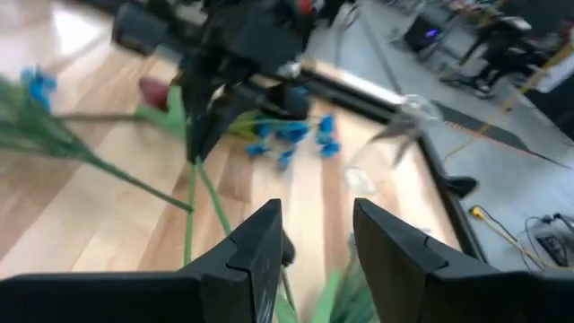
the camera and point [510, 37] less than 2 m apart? nope
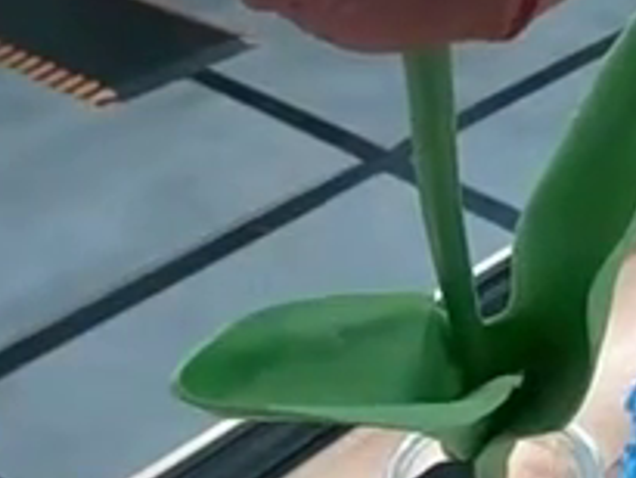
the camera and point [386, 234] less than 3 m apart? yep
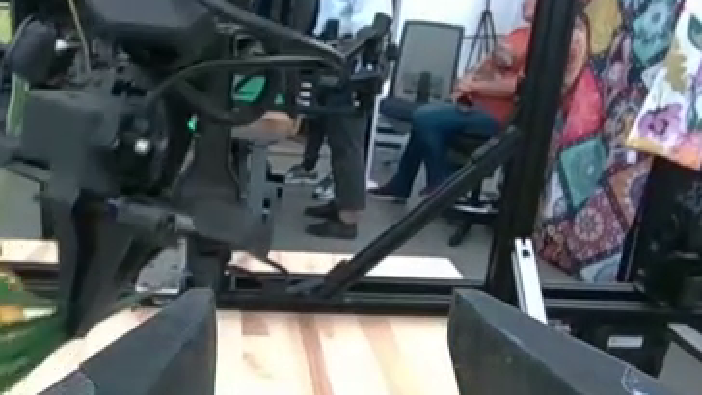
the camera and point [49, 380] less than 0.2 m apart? nope
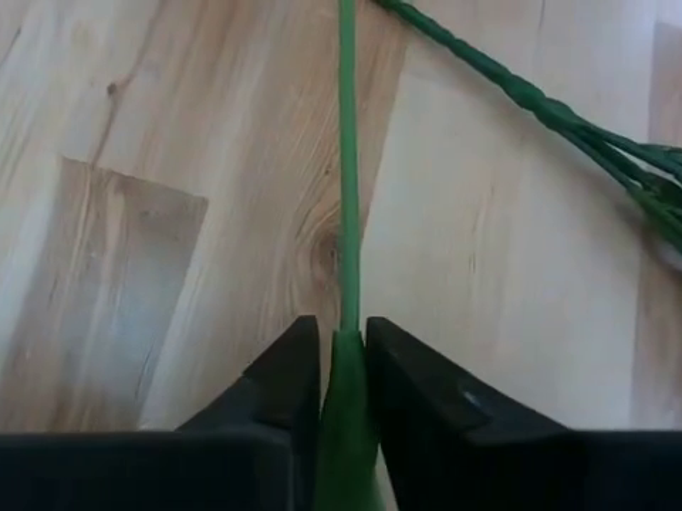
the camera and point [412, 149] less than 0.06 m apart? nope
